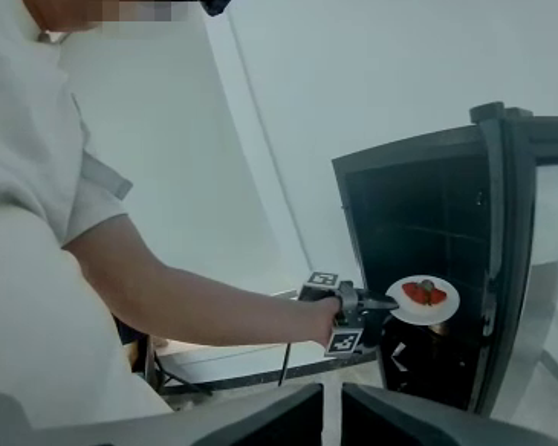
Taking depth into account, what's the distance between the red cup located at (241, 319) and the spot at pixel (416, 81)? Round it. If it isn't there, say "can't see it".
can't see it

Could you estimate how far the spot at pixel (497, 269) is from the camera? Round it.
17 centimeters, roughly.

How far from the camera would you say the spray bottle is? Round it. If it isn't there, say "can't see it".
can't see it

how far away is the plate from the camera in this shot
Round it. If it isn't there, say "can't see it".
Depth: 38 centimeters.

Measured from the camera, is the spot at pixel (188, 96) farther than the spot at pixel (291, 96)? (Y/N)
Y

